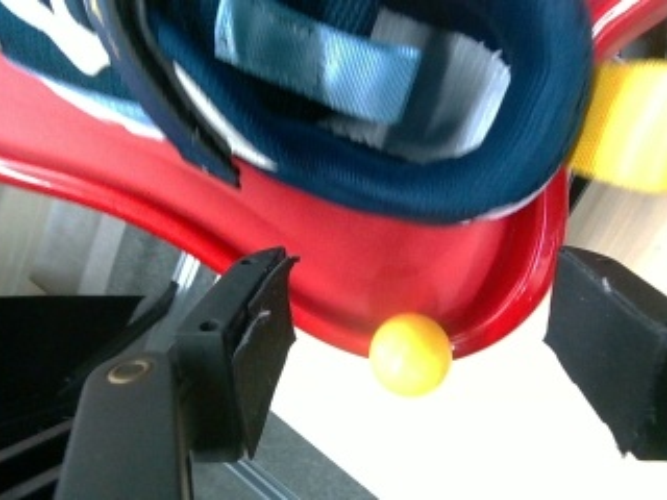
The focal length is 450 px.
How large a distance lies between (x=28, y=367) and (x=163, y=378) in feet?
4.239

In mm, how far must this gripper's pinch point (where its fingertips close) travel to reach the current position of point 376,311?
83

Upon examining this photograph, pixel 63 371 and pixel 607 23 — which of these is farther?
pixel 63 371

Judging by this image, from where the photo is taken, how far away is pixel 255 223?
0.592 feet

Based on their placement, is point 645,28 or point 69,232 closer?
point 645,28

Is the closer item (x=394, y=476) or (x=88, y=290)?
(x=394, y=476)

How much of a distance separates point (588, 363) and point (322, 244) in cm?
11.7

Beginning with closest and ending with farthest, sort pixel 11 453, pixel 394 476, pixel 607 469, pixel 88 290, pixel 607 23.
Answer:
pixel 607 23, pixel 607 469, pixel 394 476, pixel 11 453, pixel 88 290

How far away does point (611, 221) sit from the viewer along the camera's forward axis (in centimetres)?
42.2

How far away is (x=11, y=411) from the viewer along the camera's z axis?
113.6 centimetres

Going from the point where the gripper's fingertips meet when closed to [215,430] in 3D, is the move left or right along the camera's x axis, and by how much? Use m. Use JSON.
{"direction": "left", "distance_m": 0.040}

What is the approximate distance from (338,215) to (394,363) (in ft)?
0.198

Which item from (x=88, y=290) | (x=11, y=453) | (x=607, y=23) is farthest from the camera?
(x=88, y=290)

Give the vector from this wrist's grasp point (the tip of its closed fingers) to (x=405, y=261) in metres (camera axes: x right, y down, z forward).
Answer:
(0.009, -0.002, 0.073)

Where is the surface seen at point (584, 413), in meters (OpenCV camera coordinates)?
(0.255, 0.166, 0.434)

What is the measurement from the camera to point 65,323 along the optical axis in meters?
1.165

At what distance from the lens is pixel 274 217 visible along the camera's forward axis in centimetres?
17.9

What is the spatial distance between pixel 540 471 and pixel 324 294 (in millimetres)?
405

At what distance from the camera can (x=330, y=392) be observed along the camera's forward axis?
0.561 meters

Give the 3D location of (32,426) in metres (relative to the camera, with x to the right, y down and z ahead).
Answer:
(-0.743, 0.437, 1.187)

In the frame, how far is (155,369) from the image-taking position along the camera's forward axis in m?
0.068

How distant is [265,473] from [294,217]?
4.527 ft

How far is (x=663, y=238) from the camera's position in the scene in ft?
1.318

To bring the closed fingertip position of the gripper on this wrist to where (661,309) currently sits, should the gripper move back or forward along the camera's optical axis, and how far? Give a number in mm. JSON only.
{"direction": "back", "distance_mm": 44}

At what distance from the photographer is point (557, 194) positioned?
16.7cm

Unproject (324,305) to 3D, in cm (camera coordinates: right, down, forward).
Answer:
(-0.3, 2.3, 19.2)

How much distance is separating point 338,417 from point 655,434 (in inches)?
20.56
